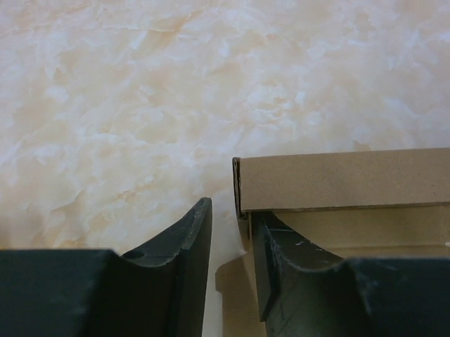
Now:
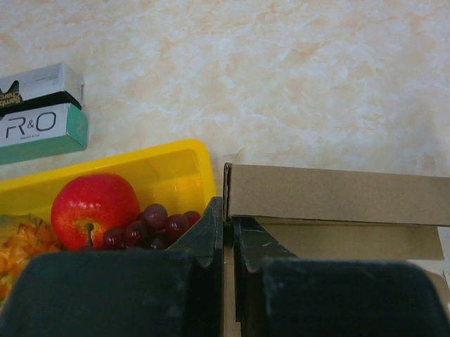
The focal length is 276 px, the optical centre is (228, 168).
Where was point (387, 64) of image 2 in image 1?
[281, 26]
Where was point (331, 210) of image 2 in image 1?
moved
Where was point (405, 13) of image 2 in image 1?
out of view
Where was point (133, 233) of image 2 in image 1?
out of view
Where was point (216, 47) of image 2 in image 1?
[42, 47]
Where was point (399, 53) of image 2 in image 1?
[295, 10]
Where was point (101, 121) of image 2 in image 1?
out of view
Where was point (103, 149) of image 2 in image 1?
out of view
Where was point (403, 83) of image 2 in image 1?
[307, 47]
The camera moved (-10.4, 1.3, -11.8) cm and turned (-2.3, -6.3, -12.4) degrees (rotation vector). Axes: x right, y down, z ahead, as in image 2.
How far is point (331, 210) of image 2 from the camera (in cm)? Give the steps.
Match in image 1: it moved, so can't triangulate
Estimated depth: about 10.5 cm
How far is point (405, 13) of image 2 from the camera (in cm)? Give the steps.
Match in image 1: out of view, so can't triangulate
Estimated depth: about 38.2 cm
